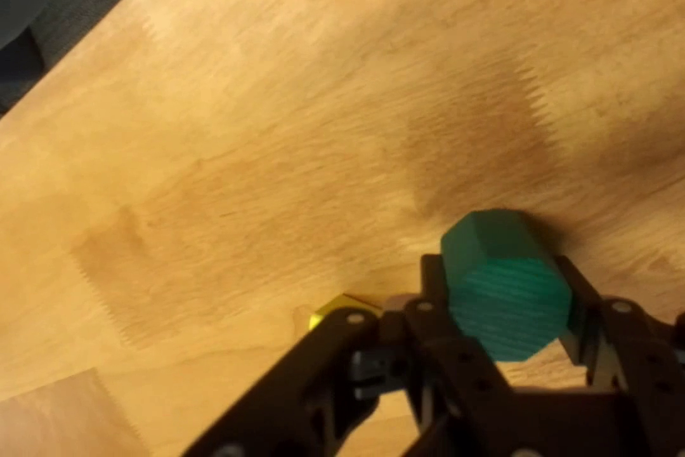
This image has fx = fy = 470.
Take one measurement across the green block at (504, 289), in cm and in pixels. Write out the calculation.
True size: about 5.2 cm
Endpoints: (458, 222), (543, 346)
Size in the image = sqrt((543 - 458)^2 + (346 - 222)^2) = 150 px
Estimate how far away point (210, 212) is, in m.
0.22
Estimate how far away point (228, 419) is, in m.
0.09
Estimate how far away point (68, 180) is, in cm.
25.1
